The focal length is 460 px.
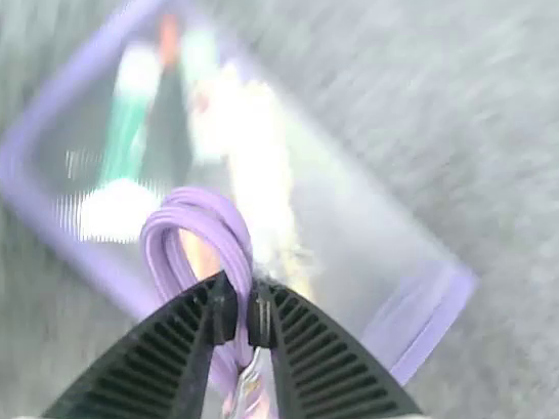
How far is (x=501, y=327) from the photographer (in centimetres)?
27.4

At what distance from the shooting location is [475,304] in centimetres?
27.2

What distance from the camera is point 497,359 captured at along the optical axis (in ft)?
0.888

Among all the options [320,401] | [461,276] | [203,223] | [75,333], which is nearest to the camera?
[320,401]

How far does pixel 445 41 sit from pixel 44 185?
0.244 m

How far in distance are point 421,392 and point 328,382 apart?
19.4 centimetres

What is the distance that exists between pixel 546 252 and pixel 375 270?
0.112m

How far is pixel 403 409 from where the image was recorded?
0.272 ft

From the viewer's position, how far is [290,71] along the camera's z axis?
26.4cm

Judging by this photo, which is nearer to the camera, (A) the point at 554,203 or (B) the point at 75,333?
(B) the point at 75,333

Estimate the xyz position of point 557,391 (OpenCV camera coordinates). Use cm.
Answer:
(16.6, 10.9, 27.6)

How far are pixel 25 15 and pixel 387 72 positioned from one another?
0.199m

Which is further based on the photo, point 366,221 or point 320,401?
point 366,221

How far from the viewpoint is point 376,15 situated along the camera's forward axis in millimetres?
276

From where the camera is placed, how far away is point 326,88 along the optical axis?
26.7 centimetres

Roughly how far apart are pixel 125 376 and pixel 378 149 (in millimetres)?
212

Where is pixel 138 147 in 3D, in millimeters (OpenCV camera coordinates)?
(-74, -33, 244)

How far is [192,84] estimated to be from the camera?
253mm

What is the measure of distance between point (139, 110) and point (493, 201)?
21.3 cm

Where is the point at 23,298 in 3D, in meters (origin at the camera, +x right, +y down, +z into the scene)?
(-0.126, 0.044, 0.228)

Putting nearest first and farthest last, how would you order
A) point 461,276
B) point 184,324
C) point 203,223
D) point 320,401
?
point 320,401
point 184,324
point 203,223
point 461,276

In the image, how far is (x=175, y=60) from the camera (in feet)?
0.826

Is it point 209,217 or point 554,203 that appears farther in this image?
point 554,203
